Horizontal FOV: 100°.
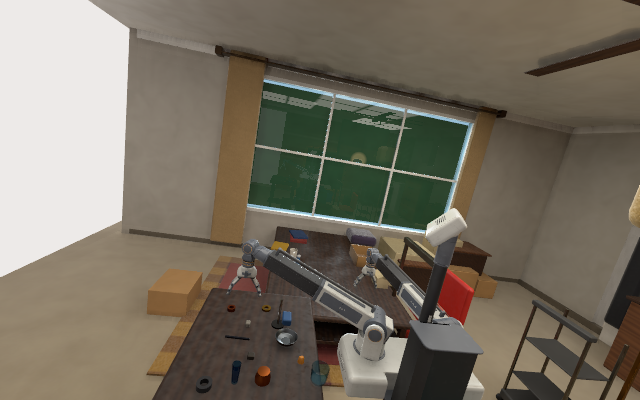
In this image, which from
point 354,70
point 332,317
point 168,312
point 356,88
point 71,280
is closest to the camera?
point 332,317

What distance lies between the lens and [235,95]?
12.637 feet

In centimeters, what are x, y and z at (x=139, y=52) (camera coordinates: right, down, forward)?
(-249.1, -203.6, 371.1)

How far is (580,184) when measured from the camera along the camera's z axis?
14.322 ft

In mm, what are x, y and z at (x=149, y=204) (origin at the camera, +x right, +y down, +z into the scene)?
(-2636, 70, 4158)

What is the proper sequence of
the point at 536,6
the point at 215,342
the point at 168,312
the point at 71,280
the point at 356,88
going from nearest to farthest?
the point at 215,342 < the point at 536,6 < the point at 168,312 < the point at 71,280 < the point at 356,88

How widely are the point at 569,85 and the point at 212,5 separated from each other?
3.711 meters

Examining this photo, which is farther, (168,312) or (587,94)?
(587,94)

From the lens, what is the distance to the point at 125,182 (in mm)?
4054

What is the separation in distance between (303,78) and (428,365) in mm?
3933

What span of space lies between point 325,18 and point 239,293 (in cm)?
237.3

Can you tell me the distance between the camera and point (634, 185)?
369.0 centimetres

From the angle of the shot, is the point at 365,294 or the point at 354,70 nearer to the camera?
the point at 365,294

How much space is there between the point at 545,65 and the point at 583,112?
1.939m

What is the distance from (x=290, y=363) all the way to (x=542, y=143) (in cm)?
544.1

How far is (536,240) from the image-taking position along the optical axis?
4.954 metres

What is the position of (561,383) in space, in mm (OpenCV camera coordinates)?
(2430, 1846, 2706)

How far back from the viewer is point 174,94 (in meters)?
3.867

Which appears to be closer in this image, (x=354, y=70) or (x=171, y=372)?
(x=171, y=372)

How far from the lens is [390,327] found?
3.824ft

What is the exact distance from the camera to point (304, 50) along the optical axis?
129.12 inches

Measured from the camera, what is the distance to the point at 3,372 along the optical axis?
71.86 inches

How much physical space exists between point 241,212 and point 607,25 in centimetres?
418.4
